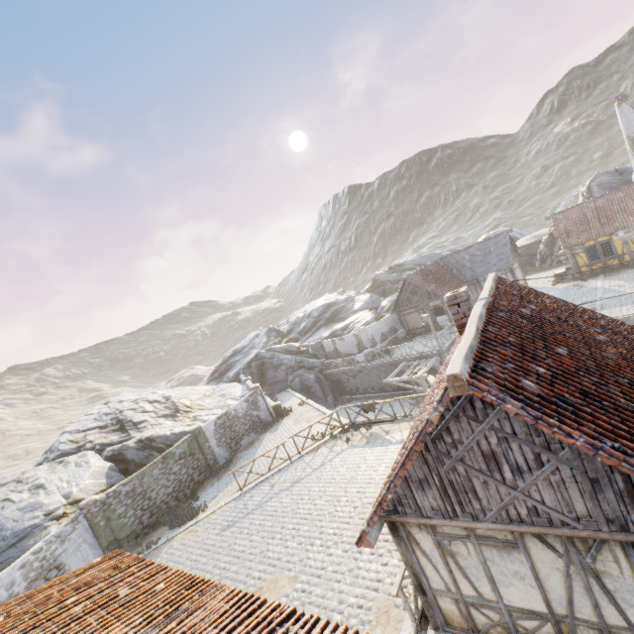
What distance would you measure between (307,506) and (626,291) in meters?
23.3

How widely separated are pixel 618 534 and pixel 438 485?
237cm

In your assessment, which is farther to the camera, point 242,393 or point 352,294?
point 352,294

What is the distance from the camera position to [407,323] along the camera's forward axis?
32500 millimetres

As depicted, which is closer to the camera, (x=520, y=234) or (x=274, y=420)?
(x=274, y=420)

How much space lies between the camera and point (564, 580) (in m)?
5.23

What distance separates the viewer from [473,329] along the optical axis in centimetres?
576

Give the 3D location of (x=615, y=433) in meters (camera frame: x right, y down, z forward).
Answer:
(3.77, 1.47, 4.00)

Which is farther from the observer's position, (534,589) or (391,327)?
(391,327)

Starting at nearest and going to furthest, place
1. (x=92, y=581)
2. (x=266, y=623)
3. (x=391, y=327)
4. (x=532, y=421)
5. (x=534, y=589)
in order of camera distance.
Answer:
(x=532, y=421) < (x=266, y=623) < (x=534, y=589) < (x=92, y=581) < (x=391, y=327)

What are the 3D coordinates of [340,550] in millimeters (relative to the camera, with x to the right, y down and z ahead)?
(750, 7515, 10211)

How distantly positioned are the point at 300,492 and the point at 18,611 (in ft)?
30.7

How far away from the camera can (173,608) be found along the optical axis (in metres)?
6.09

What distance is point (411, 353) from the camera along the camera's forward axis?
27.2 meters

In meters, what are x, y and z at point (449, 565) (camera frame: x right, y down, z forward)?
(2.65, 4.98, 6.36)

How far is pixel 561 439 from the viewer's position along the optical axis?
12.6ft

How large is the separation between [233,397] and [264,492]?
15231 mm

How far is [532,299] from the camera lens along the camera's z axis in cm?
884

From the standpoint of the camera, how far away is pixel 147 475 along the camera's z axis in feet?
57.7

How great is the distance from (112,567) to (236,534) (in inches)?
226

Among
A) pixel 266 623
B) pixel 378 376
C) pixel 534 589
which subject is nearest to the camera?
pixel 266 623

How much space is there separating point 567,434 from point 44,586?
40.9 feet

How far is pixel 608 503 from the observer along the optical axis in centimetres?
434
